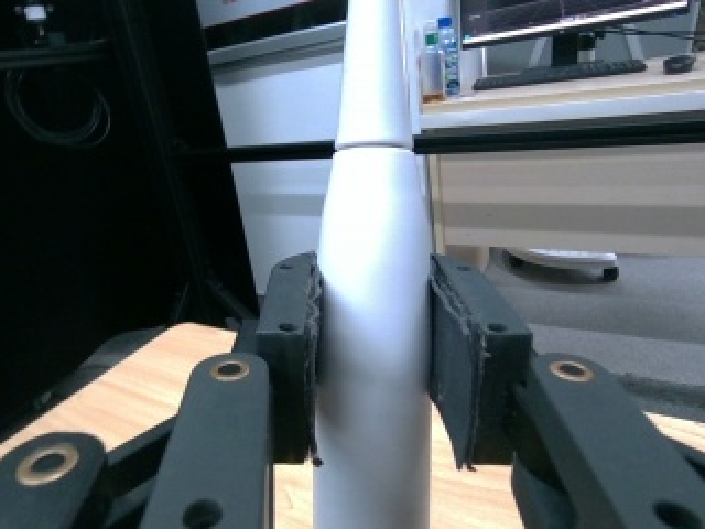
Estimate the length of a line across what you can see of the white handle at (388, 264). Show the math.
True span ≈ 2.3 cm
Edges: (318, 263), (428, 265)
Span in the image = √((428 - 318)² + (265 - 263)²) = 110 px
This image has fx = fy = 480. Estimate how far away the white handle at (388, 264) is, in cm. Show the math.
Distance = focal length · true span / span in the image = 480 · 2.3 / 110 = 10.0 cm
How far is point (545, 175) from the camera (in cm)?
125.0
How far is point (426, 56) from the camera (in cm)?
130.3
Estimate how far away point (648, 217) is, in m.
1.182
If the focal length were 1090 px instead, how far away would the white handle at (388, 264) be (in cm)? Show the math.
Distance = focal length · true span / span in the image = 1090 · 2.3 / 110 = 22.8 cm
